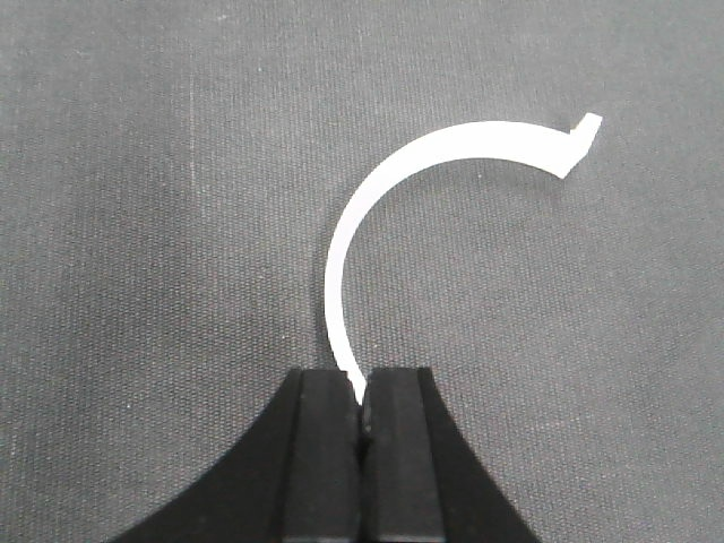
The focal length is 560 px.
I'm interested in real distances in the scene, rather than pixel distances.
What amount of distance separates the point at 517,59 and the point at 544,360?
158 mm

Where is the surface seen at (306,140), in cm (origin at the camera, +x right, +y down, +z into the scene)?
(-2.2, -5.3, 27.8)

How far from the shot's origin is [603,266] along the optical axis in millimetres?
275

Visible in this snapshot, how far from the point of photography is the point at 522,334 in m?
0.26

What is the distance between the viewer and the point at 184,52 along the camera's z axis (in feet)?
0.94

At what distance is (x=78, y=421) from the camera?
239mm

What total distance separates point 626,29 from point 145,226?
0.28 meters

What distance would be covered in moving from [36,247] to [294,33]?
0.16m

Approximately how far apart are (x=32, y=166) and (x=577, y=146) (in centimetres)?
26.0

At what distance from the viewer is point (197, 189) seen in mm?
268

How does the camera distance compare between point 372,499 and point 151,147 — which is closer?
point 372,499

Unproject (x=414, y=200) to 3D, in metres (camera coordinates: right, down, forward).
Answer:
(0.032, -0.023, 0.276)

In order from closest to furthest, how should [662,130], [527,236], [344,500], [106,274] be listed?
[344,500], [106,274], [527,236], [662,130]

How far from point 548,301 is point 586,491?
0.277 ft

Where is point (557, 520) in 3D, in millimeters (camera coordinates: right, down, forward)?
(89, 119, 243)

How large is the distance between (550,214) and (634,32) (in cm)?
12.2

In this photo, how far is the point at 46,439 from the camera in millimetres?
236

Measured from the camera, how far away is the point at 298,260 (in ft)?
0.86

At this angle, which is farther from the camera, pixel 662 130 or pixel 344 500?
pixel 662 130

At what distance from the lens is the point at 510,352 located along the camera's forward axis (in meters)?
0.26

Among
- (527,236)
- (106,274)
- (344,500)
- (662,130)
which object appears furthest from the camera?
(662,130)

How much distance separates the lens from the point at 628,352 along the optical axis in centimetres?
26.5
